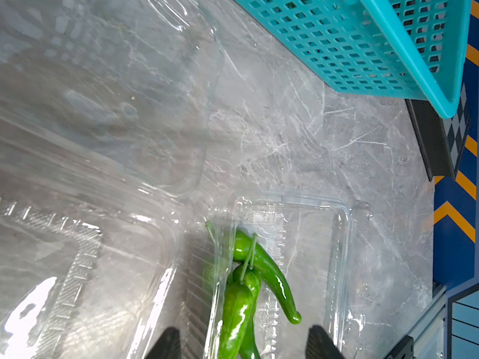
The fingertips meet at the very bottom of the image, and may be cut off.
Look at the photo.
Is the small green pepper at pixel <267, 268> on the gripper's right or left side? Right.
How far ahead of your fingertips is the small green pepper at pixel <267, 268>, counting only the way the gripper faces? ~11.0 cm.
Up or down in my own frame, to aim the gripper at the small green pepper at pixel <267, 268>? Down.
